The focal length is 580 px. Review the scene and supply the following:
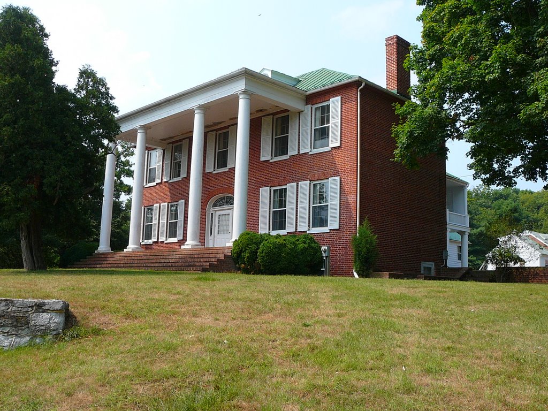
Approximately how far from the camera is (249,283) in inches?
482

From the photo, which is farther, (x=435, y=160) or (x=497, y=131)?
(x=435, y=160)

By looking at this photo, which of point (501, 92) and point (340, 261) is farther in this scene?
point (340, 261)

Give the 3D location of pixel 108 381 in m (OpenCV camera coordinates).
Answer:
(-1.67, 1.78, 5.86)

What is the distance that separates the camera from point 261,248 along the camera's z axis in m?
17.5

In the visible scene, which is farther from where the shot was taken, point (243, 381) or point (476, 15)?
point (476, 15)

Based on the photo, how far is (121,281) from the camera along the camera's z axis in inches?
491

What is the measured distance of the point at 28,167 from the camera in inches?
640

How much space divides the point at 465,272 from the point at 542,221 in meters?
58.7

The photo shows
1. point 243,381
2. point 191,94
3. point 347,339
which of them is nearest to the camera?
point 243,381

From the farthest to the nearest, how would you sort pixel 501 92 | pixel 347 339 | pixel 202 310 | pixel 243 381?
1. pixel 501 92
2. pixel 202 310
3. pixel 347 339
4. pixel 243 381

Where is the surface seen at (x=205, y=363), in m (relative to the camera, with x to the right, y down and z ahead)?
(-0.74, 1.70, 6.27)

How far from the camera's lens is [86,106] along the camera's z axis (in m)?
17.5

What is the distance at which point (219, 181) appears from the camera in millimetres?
24406

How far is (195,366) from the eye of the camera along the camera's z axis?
6.15 metres

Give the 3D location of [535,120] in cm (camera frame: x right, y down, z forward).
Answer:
(611, -198, 1356)

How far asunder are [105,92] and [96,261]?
8187 millimetres

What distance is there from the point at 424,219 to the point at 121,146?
24246 mm

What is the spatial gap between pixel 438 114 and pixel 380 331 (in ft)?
33.8

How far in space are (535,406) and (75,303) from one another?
659 centimetres

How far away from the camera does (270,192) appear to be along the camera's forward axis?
872 inches

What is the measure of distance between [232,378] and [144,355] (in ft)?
4.21

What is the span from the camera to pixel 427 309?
29.6 feet
